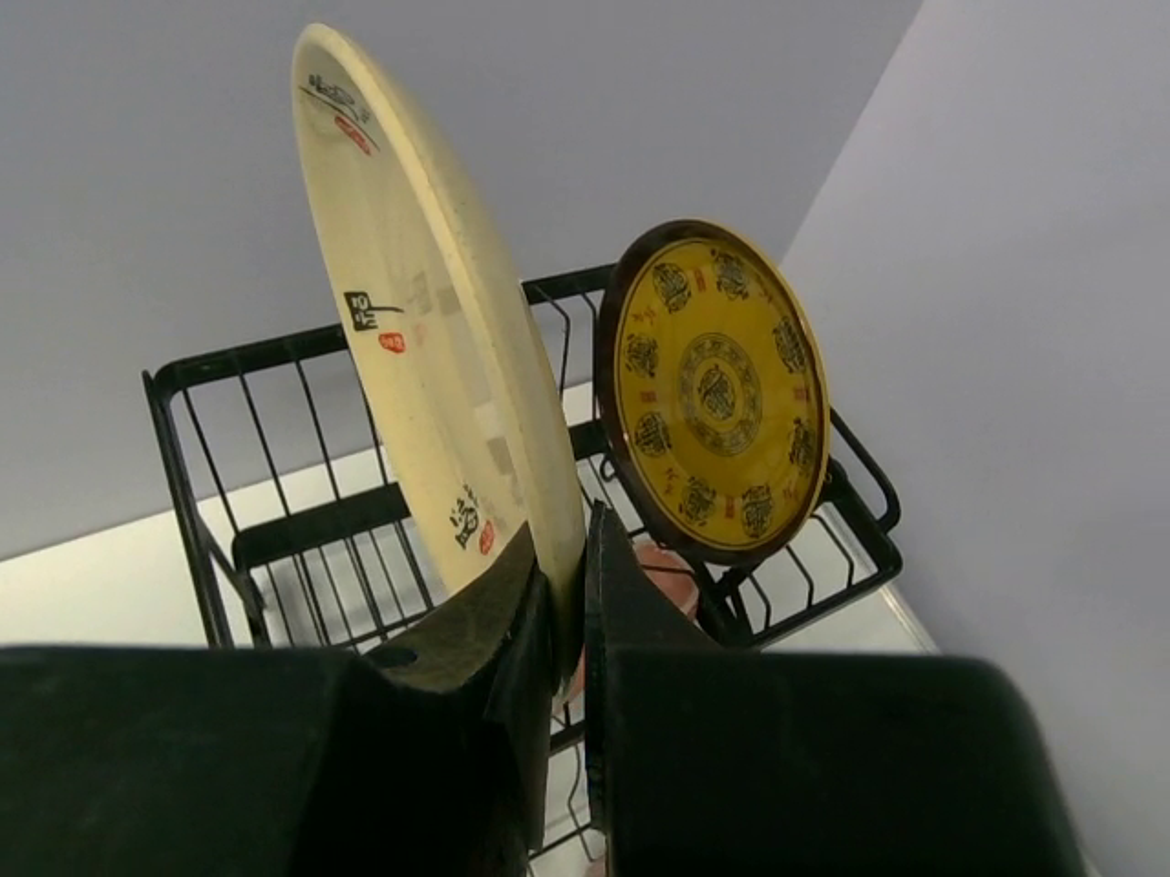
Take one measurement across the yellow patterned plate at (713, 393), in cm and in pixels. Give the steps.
True size ≈ 14.7 cm
Edge pixels: (665, 223), (757, 560)
Apparent size = √((757 - 665)² + (560 - 223)²) = 349 px
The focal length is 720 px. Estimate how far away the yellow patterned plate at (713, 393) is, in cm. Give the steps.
Depth = focal length × true size / apparent size = 720 × 14.7 / 349 = 30.3 cm
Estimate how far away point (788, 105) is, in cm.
47.5
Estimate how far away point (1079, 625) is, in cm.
48.7
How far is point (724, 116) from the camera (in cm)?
45.6
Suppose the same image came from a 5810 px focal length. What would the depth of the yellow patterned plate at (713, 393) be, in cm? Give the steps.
Depth = focal length × true size / apparent size = 5810 × 14.7 / 349 = 244.7 cm
